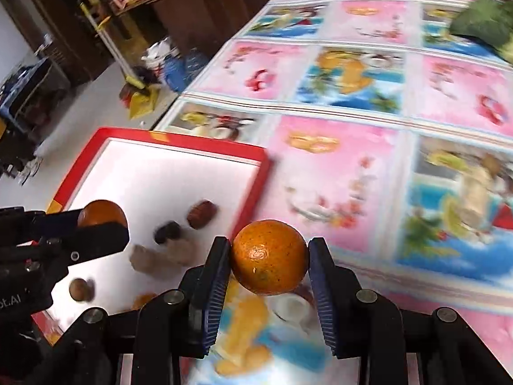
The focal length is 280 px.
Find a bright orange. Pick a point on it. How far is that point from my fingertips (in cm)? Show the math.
Where the fingertips would meet: at (269, 249), depth ≈ 12.9 cm
Bright orange: at (269, 256), depth ≈ 11.0 cm
Ahead = object depth − fingertip depth = 11.0 − 12.9 = -1.9 cm
Right of the fingertips ≈ 0.0 cm
Down from the fingertips ≈ -0.2 cm
Total distance = √(ahead² + right² + down²) = √((-1.9)² + 0.0² + (-0.2)²) = 1.9 cm
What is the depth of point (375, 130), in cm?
25.3
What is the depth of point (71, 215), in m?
0.15
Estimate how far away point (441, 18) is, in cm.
32.5
